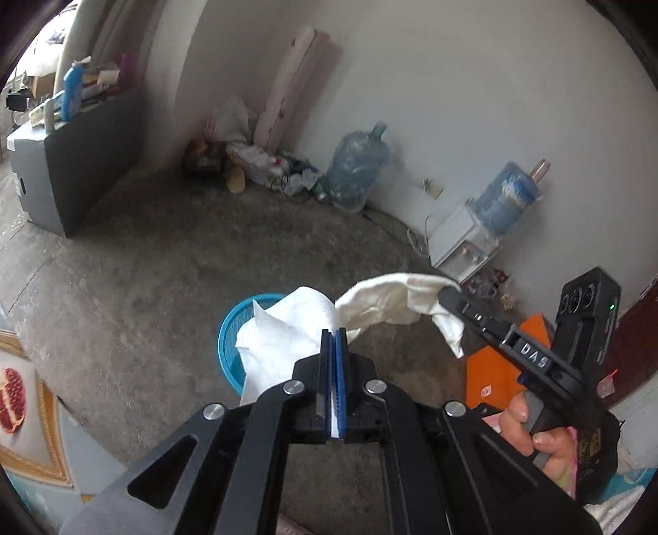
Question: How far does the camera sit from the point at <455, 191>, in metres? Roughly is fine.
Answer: About 1.29 metres from the camera.

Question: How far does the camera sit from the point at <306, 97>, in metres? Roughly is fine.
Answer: About 1.11 metres from the camera.

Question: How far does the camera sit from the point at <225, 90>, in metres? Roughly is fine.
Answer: About 0.91 metres from the camera.

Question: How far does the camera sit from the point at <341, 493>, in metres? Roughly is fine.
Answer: About 0.50 metres from the camera.

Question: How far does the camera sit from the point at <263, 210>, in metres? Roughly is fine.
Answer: About 1.00 metres from the camera.

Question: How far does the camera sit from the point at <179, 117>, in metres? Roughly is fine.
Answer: About 0.80 metres from the camera.

